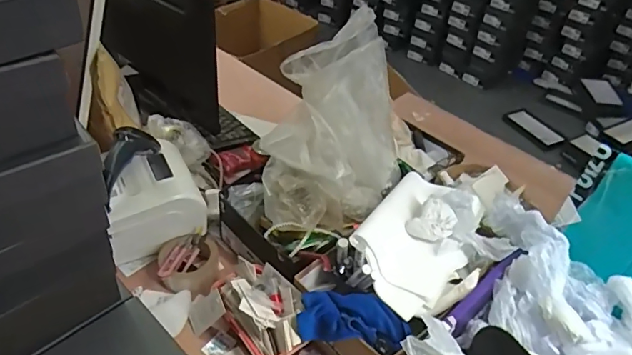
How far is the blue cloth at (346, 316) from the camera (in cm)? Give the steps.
Edges: (295, 316), (409, 326)
Real size ≈ 16.4 cm
Apparent size = √((409 − 295)² + (326 − 316)²) = 114 px
Focal length ≈ 480 px
Distance from the camera = focal length × real size / apparent size = 480 × 16.4 / 114 = 69.1 cm
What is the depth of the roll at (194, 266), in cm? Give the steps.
Edges: (157, 265), (218, 265)
Real size ≈ 10.6 cm
Apparent size = 218 − 157 = 61 px
Distance from the camera = focal length × real size / apparent size = 480 × 10.6 / 61 = 83.4 cm
